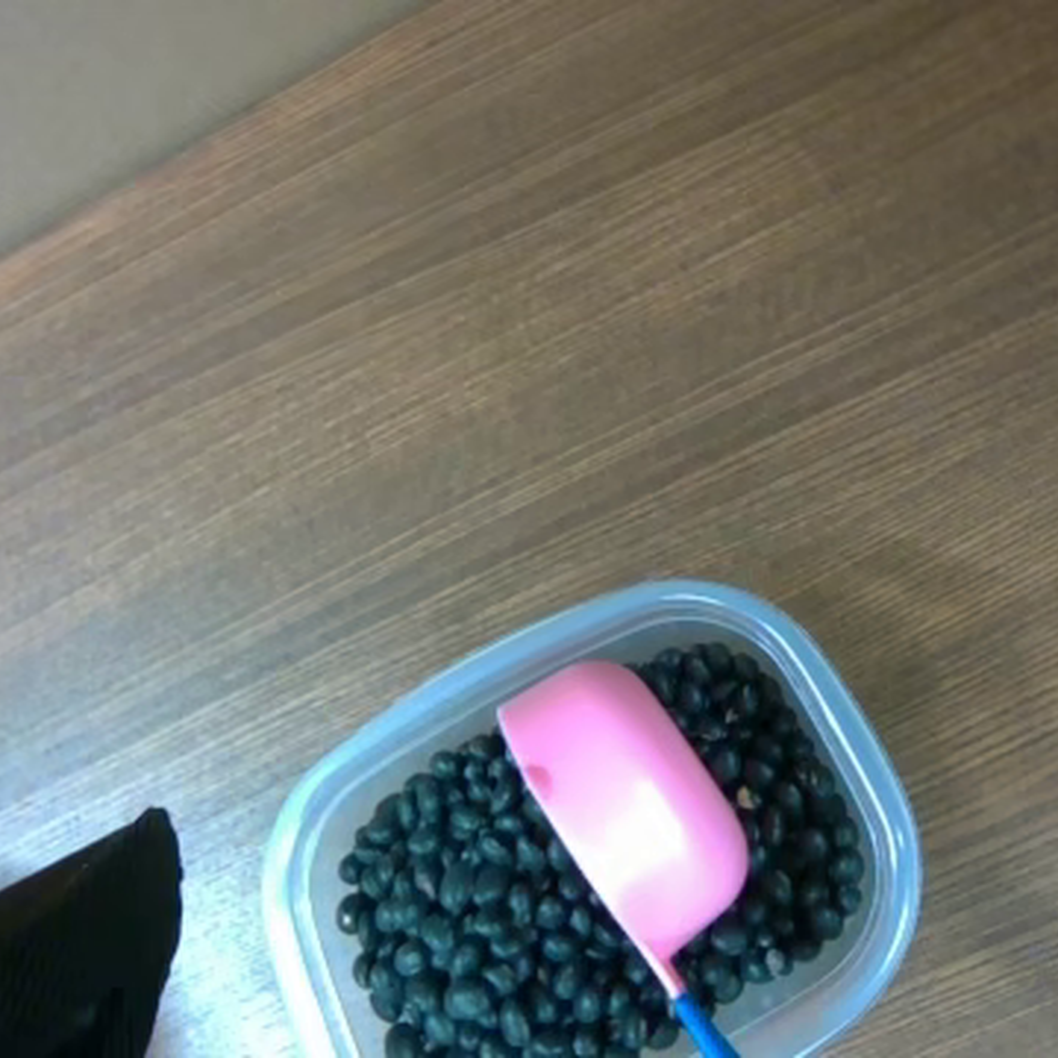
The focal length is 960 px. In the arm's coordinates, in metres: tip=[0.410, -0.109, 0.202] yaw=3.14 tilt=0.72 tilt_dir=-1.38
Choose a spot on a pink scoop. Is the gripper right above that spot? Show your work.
Pink scoop: pixel (615, 777)
Spot straight below the gripper: (744, 831)
Error right in the picture ≈ -0.027 m
Error up in the picture ≈ 0.012 m
Picture right, in the arm's axes = (cos(yaw), sin(yaw)) = (cos(3.14), sin(3.14)) = (-1.000, 0.002)
Picture up, in the arm's axes = (-sin(yaw), cos(yaw)) = (-0.002, -1.000)
Move = error right × picture right + error up × picture up = -0.027 × (-1.000, 0.002) + 0.012 × (-0.002, -1.000) = (0.027, -0.012) m
Target = tip + move = (0.410, -0.109) + (0.027, -0.012) = (0.437, -0.121) m
Length of the move = √(0.027² + (-0.012)²) = 0.030 m
Lined up (within 0.02 m)? 0.030 ≥ 0.02, so no
